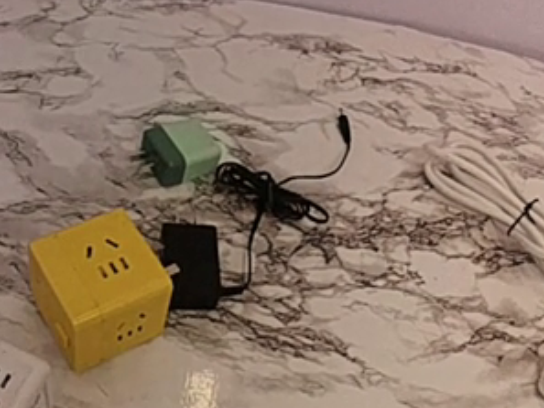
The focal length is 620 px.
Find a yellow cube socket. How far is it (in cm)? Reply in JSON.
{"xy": [103, 286], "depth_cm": 30.9}
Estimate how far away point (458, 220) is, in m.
0.486
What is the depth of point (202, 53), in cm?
55.5
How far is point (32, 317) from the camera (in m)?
0.350
